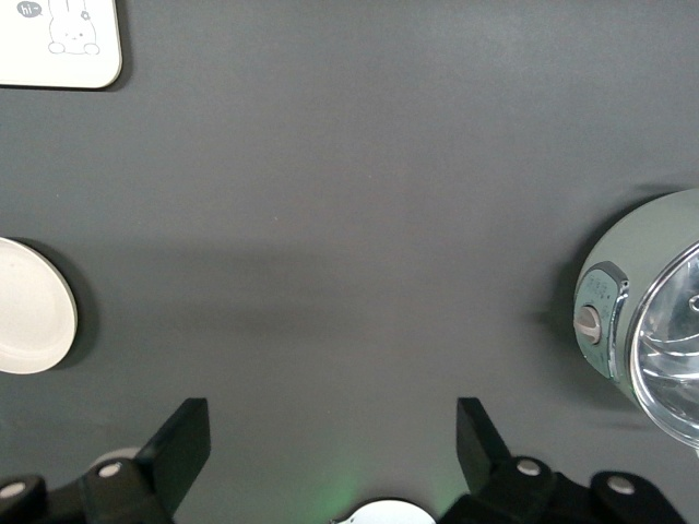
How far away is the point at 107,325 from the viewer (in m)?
0.58

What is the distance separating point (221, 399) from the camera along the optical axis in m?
0.60

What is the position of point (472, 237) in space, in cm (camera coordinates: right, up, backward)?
(14.2, 3.1, -50.2)

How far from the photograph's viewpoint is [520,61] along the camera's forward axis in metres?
0.44

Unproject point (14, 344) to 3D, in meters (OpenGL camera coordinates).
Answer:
(-0.479, -0.115, -0.594)

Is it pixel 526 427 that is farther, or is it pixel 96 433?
pixel 96 433

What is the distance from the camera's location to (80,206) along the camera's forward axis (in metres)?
0.53

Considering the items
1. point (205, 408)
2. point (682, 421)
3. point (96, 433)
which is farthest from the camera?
point (96, 433)

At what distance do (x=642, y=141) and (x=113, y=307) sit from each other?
0.68m

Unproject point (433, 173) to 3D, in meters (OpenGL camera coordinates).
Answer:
(0.092, 0.104, -0.483)

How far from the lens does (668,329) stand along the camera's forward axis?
0.46 meters

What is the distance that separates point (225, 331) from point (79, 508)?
18.92 inches

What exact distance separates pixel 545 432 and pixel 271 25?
0.61 meters

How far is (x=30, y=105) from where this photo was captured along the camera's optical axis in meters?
0.50

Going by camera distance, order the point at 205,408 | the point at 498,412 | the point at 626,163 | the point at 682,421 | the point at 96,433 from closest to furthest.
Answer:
the point at 205,408
the point at 682,421
the point at 626,163
the point at 498,412
the point at 96,433

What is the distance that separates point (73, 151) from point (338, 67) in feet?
1.11

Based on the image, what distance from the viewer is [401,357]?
1.826 feet

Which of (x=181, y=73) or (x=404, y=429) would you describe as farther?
(x=404, y=429)

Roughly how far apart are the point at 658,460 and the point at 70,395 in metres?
0.84

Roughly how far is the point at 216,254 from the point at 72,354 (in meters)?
0.28

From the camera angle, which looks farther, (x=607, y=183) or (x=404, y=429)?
(x=404, y=429)

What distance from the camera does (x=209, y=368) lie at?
23.07 inches

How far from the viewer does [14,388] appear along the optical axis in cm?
62.5
